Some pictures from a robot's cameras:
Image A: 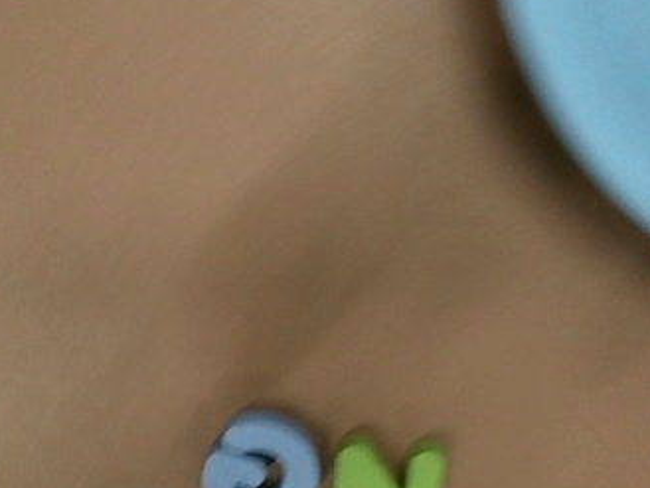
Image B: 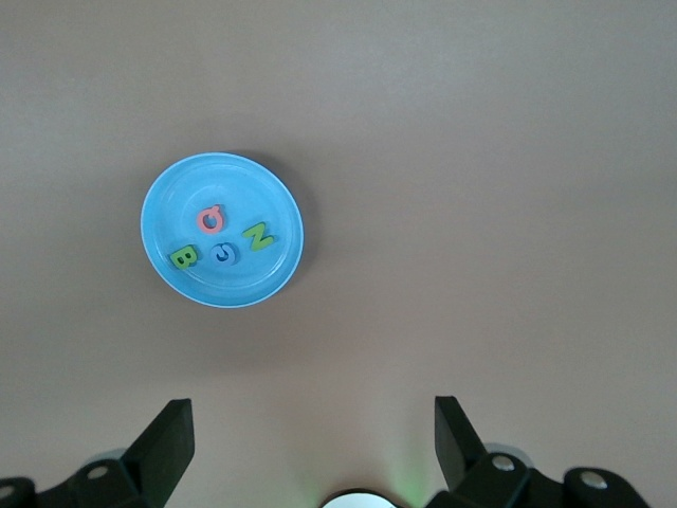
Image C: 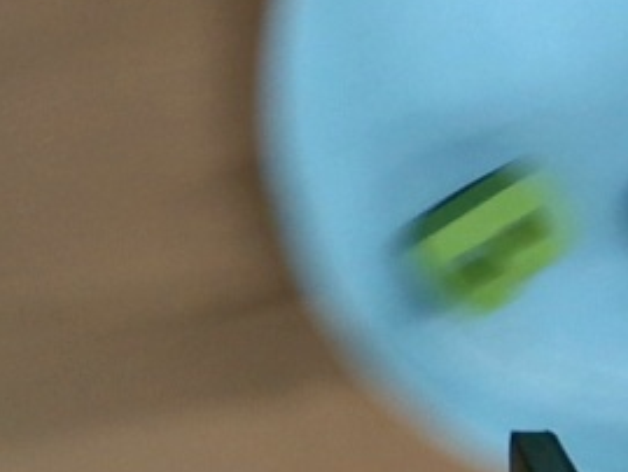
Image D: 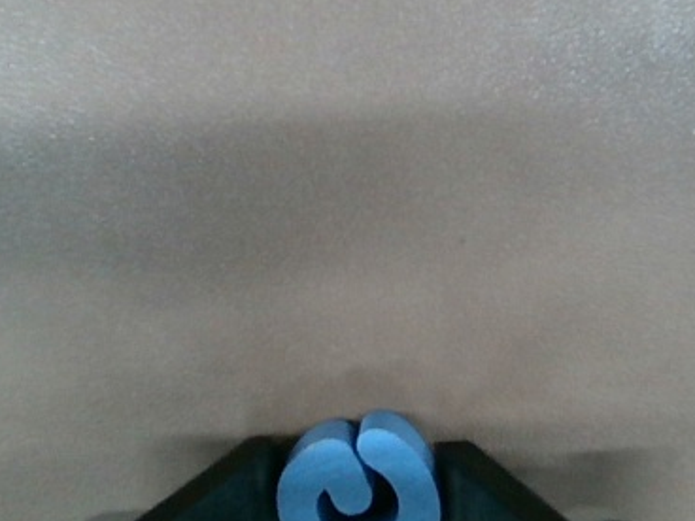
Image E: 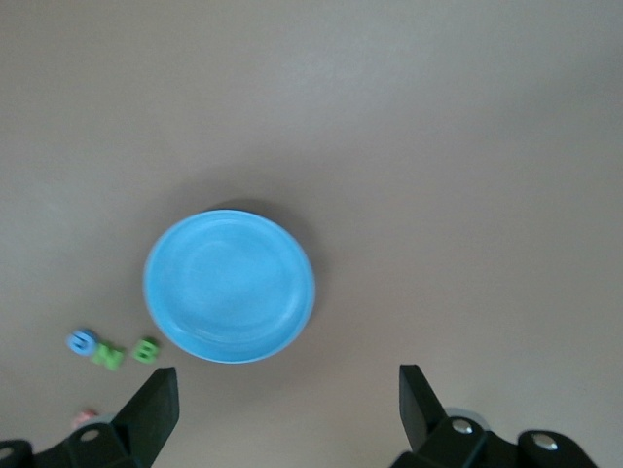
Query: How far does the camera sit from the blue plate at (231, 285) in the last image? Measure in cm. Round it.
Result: 47
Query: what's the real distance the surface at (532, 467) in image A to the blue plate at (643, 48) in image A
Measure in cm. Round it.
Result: 12
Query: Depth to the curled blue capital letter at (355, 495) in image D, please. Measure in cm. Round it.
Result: 14
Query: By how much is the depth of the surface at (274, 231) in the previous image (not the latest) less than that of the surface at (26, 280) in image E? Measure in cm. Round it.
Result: 32
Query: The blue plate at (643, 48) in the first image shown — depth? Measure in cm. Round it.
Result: 19
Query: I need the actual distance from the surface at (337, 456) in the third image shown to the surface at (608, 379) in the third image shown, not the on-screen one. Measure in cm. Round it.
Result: 7
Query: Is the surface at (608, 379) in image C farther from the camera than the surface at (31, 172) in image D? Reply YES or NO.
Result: YES
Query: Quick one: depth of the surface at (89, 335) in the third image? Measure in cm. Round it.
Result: 21
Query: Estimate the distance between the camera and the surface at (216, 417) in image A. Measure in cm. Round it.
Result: 21
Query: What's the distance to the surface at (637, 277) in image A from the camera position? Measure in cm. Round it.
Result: 21
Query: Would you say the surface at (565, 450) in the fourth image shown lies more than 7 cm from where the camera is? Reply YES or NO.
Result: YES
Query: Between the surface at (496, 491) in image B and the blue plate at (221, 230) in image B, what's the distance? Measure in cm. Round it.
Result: 47
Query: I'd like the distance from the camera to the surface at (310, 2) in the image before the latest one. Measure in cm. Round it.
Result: 13
